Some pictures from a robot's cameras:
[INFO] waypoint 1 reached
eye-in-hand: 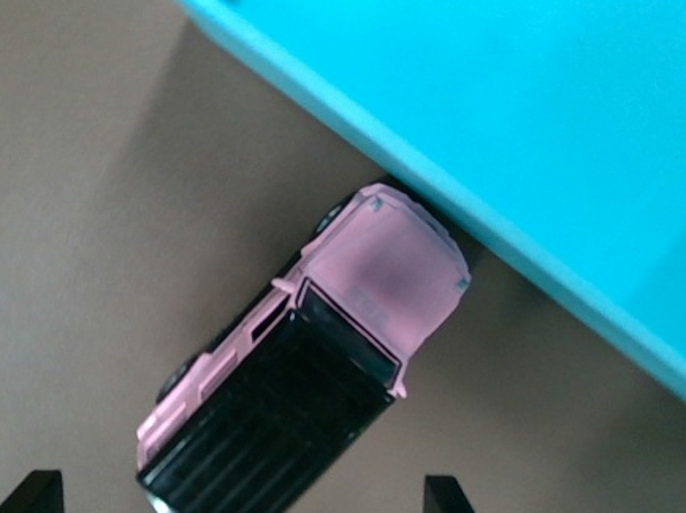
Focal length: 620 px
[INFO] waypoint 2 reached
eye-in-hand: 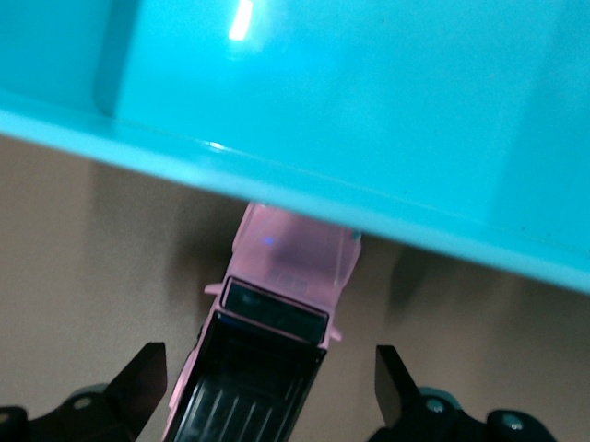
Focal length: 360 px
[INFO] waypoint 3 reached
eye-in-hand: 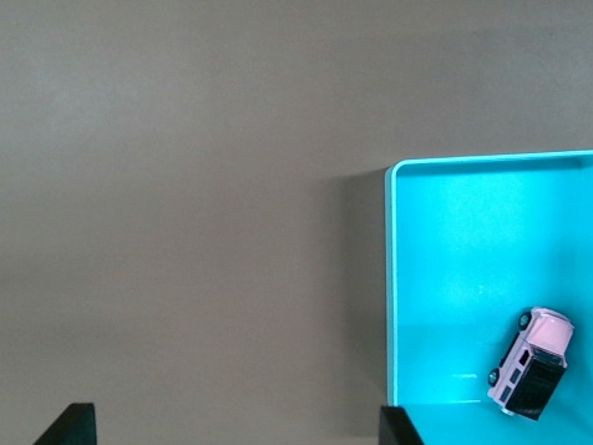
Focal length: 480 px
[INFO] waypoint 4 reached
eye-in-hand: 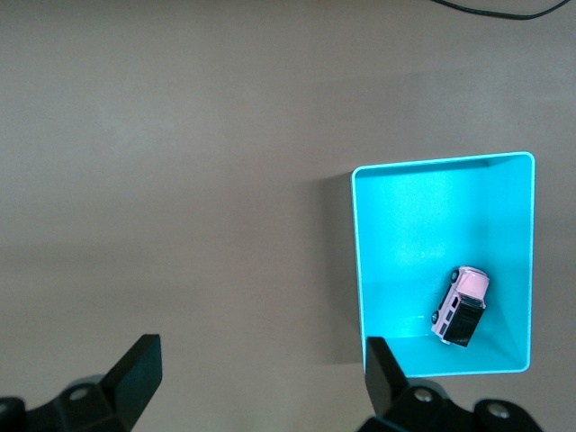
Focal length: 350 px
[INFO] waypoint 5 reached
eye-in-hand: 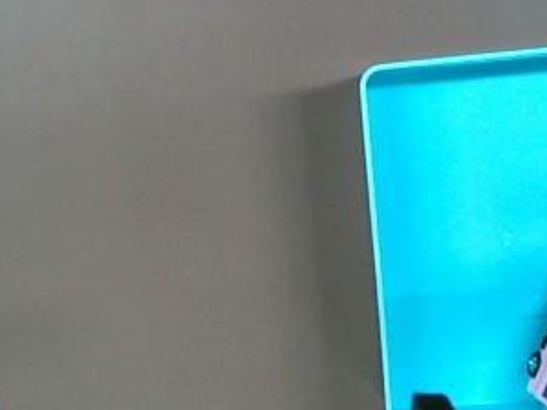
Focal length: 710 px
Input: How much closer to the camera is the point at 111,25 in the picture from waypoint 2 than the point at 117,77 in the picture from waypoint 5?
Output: 42.9 centimeters.
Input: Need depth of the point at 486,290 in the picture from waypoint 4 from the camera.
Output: 59.3 centimeters.
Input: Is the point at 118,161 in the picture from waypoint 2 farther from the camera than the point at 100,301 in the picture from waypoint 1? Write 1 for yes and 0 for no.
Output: 0
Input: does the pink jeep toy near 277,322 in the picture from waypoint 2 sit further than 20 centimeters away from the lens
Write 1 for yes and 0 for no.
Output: 0
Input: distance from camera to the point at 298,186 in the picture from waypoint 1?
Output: 21.8 centimeters.
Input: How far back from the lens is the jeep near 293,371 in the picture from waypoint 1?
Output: 18.1 centimeters.
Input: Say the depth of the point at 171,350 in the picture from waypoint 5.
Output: 63.7 centimeters.
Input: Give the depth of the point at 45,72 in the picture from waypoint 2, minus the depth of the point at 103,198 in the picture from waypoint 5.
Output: -45.0 centimeters.
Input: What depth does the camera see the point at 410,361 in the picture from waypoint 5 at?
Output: 63.5 centimeters.
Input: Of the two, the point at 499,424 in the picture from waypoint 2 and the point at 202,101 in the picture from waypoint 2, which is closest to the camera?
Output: The point at 499,424 in the picture from waypoint 2.
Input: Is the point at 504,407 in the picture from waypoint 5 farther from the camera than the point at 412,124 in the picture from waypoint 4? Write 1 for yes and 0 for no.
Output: 1
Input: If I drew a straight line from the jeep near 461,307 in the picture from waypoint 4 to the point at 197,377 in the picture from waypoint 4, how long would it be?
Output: 47.8 centimeters.
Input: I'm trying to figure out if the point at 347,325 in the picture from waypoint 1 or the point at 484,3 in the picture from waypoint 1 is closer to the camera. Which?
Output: The point at 347,325 in the picture from waypoint 1.
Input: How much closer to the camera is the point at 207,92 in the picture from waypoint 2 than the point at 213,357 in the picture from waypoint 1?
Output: 3.5 centimeters.
